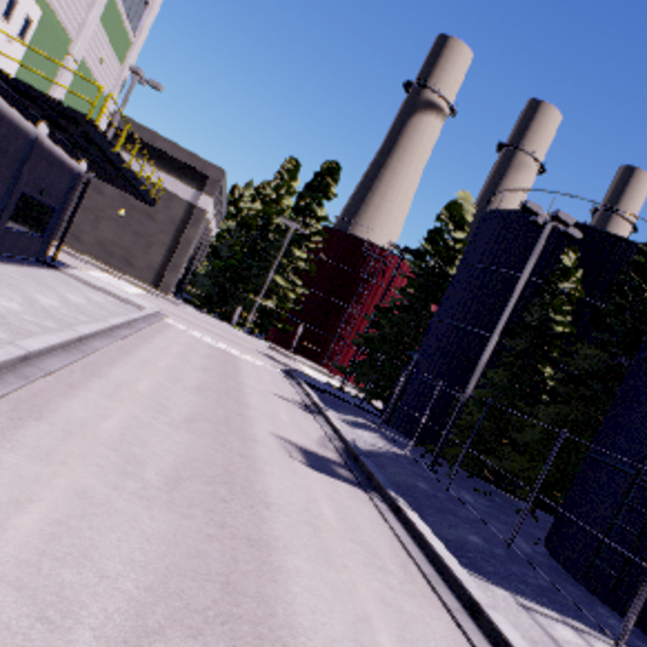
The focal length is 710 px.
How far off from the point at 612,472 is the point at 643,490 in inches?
63.1

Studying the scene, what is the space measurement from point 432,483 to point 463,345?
13.0 metres

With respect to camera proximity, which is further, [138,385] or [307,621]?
[138,385]

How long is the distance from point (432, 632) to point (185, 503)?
362 cm

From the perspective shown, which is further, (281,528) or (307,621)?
(281,528)

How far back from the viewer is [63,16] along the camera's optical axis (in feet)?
89.0

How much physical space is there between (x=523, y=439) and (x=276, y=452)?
495 inches

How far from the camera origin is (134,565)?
693 cm

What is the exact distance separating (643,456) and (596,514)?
7.34 ft

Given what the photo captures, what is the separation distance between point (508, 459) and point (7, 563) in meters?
21.8

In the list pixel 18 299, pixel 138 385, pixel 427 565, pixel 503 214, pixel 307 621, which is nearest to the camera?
pixel 307 621

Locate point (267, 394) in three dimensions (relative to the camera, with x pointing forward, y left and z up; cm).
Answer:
(2645, 183, -273)

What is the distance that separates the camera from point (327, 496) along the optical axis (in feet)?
44.8

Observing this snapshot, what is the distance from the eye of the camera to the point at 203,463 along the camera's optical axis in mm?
12090

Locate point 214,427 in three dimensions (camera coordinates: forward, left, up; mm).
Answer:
(15615, 2196, -2319)

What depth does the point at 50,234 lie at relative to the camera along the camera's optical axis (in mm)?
36827

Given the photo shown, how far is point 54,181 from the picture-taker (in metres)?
34.4

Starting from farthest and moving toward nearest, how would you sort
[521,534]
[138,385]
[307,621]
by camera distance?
1. [521,534]
2. [138,385]
3. [307,621]

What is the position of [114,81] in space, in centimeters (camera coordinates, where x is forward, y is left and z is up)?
(3679, 888, 1045)

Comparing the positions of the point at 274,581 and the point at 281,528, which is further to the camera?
the point at 281,528

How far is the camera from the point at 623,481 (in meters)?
15.7

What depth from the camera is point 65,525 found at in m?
7.26

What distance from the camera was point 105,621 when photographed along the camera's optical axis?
566 centimetres
